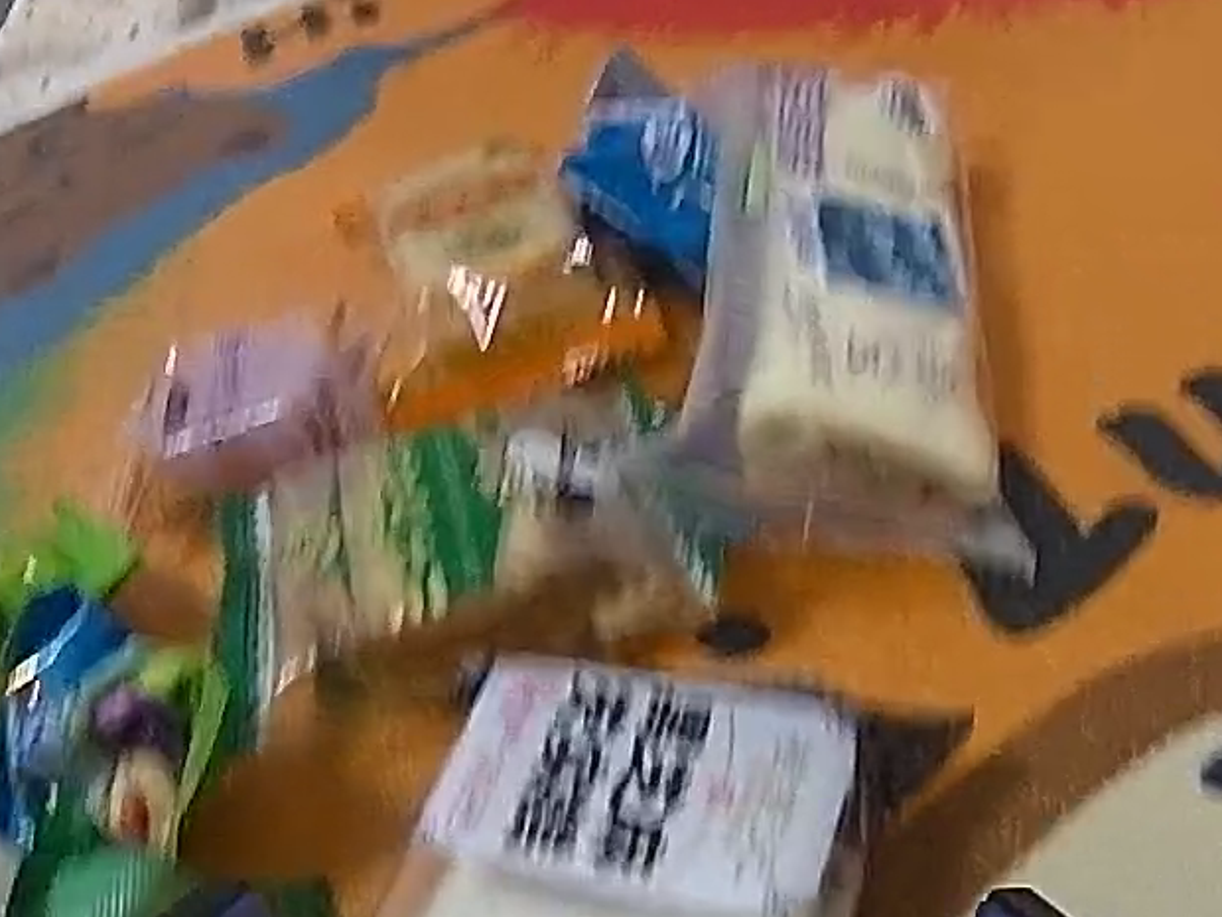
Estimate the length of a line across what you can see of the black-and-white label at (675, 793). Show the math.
True size ≈ 4.0 cm
Opposite edges: (450, 756), (837, 820)
Apparent size = √((837 - 450)² + (820 - 756)²) = 392 px
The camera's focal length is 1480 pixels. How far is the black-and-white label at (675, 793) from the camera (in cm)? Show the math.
Depth = focal length × true size / apparent size = 1480 × 4.0 / 392 = 15.1 cm
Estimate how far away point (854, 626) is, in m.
0.22
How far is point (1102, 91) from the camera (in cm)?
32.1
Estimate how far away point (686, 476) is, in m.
0.23
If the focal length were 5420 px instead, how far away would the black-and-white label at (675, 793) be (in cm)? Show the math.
Depth = focal length × true size / apparent size = 5420 × 4.0 / 392 = 55.3 cm
